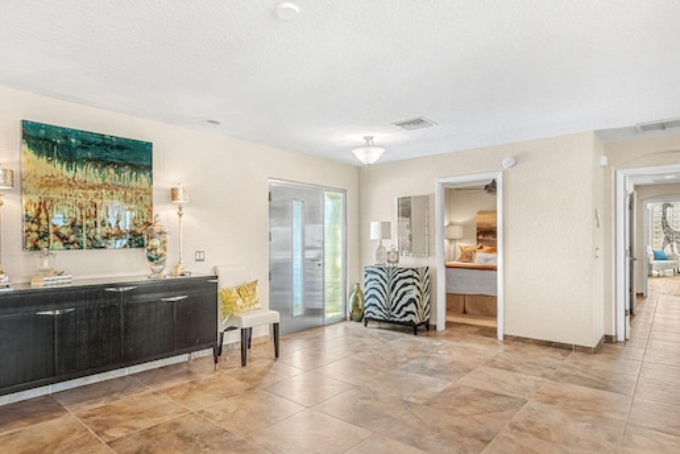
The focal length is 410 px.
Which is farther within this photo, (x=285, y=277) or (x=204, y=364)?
(x=285, y=277)

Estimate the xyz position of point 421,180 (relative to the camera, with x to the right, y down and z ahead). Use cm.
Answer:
(122, -70, 625)

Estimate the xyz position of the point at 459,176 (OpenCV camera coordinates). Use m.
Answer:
(1.68, -0.71, 5.85)

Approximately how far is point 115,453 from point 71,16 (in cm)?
261

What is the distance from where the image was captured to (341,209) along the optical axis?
22.0ft

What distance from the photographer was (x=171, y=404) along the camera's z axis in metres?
3.24

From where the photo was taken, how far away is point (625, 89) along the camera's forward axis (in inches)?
138

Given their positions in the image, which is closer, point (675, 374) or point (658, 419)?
point (658, 419)

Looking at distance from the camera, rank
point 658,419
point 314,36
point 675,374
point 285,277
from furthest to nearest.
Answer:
point 285,277, point 675,374, point 658,419, point 314,36

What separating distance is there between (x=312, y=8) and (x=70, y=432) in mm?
3181

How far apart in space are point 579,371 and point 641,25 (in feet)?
10.3

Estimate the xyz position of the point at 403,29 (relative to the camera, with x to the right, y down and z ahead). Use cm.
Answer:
(38, -118, 249)

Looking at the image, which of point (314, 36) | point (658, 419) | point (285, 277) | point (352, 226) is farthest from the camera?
point (352, 226)

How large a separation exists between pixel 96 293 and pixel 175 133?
194 cm

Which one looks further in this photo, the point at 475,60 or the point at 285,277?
the point at 285,277

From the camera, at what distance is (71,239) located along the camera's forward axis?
359 cm

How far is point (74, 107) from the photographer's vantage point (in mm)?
3701

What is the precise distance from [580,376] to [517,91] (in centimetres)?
275

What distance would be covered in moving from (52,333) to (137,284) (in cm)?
74

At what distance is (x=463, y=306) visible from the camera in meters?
7.16

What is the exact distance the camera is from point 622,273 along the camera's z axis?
18.0 ft

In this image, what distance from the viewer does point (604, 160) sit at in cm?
525

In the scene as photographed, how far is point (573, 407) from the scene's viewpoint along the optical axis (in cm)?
323
